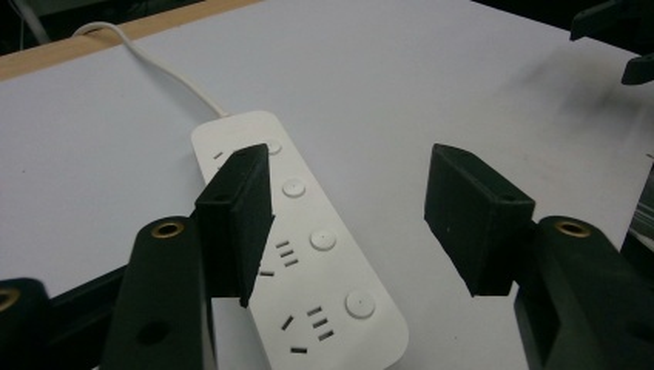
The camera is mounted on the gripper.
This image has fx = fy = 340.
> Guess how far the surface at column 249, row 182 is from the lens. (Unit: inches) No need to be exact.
Approx. 3 inches
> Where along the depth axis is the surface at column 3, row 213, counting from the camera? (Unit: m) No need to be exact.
Approx. 0.23 metres
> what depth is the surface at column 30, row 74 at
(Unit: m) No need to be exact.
Approx. 0.34 metres
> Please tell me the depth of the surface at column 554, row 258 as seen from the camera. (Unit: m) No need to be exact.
Approx. 0.06 metres
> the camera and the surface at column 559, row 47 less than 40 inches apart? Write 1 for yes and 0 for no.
1
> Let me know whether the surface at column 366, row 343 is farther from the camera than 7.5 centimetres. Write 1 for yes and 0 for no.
1
